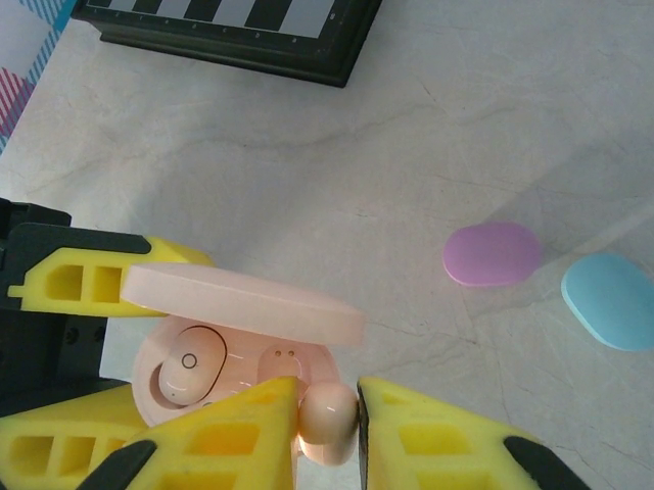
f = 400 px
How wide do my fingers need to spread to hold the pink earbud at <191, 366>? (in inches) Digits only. 0.6
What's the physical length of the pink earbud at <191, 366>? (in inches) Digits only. 0.9
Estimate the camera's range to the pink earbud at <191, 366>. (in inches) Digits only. 4.2
